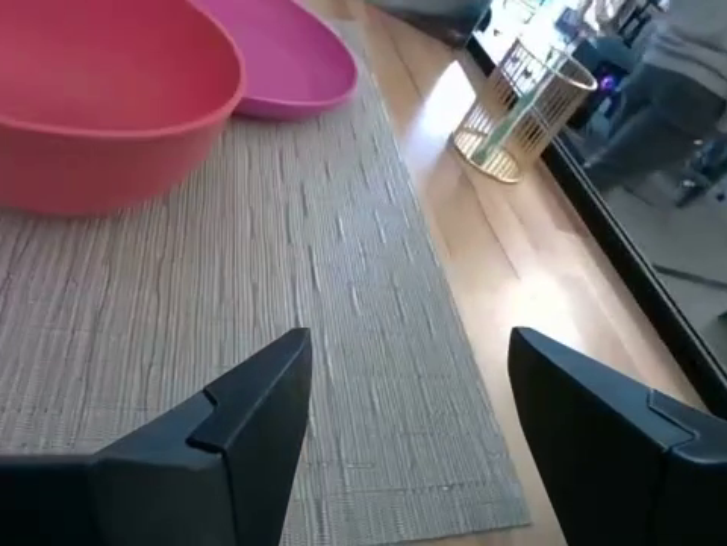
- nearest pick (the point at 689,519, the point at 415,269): The point at 689,519
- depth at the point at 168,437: 6 cm
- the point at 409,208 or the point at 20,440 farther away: The point at 409,208
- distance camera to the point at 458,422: 23 cm
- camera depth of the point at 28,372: 16 cm
